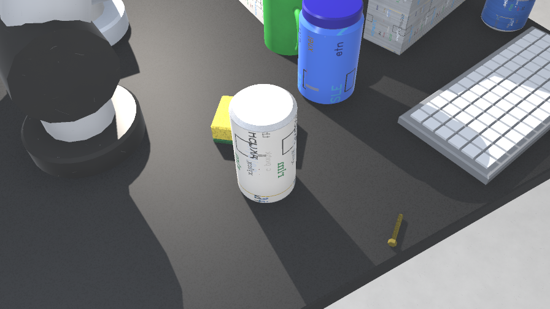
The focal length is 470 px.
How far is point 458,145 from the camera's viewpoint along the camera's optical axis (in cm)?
54.8

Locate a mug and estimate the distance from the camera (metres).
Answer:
(282, 26), 0.656 metres

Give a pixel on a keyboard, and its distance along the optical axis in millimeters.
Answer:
(490, 108), 592 millimeters

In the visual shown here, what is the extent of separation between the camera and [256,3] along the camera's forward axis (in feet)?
2.415

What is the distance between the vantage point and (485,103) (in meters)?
0.593

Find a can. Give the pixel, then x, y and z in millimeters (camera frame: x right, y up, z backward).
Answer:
[264, 141], at (-10, 12, -439)

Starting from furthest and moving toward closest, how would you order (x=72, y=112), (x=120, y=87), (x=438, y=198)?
(x=120, y=87) → (x=438, y=198) → (x=72, y=112)

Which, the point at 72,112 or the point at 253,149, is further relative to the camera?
the point at 72,112

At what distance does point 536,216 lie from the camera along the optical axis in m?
1.359

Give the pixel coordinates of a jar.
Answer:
(329, 48)

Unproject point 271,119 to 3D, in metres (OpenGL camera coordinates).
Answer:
(-0.004, 0.033, -0.434)

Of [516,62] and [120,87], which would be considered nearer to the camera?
[120,87]

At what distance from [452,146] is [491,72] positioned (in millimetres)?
159

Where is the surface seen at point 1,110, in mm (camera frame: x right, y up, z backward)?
(-366, 59, -626)

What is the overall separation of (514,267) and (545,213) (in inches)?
8.90

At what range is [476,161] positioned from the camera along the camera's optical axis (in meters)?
0.535

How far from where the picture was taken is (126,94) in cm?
59.1

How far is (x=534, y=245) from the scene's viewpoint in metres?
1.298

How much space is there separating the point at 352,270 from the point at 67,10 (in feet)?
1.212

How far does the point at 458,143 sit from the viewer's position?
1.805 feet

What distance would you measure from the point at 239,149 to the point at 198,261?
12.1 centimetres
